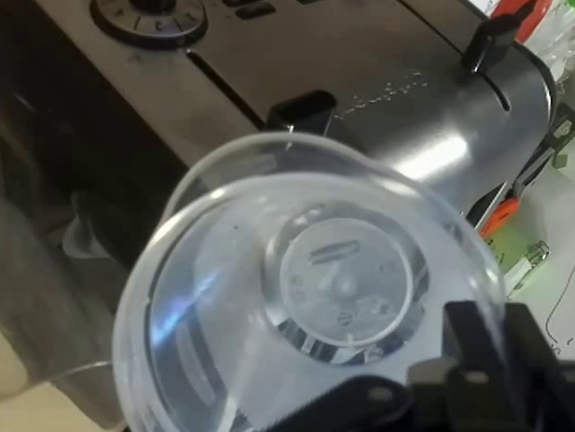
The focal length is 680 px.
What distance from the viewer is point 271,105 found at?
31.1cm

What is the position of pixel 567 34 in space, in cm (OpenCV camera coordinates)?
(36.3, -23.6, 87.3)

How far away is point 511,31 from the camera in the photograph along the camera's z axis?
361mm

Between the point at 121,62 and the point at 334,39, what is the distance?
114mm

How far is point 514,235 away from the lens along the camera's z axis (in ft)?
3.631

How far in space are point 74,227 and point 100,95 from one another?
57 mm

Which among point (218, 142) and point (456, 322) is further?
point (218, 142)

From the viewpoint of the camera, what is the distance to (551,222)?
3.751 ft

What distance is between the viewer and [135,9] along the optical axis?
1.064 feet

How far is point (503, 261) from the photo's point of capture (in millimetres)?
1066

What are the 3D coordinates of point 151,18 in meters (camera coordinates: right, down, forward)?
(-0.060, -0.088, 0.323)

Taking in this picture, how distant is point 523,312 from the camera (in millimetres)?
155

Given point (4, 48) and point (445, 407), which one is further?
point (4, 48)

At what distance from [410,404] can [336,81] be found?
23.9cm

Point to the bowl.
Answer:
(211, 299)

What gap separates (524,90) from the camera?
0.382m

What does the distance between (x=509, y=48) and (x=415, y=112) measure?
9.7cm

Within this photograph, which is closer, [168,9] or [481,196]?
[168,9]
